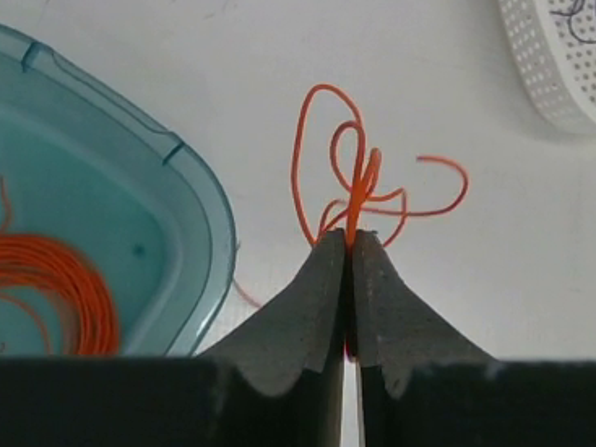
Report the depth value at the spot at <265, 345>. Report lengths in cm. 8.2
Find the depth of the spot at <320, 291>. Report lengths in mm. 102
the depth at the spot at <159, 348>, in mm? 418
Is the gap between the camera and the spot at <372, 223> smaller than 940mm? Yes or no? yes
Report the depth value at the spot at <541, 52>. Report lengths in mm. 475
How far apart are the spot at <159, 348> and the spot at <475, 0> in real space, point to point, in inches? 15.3
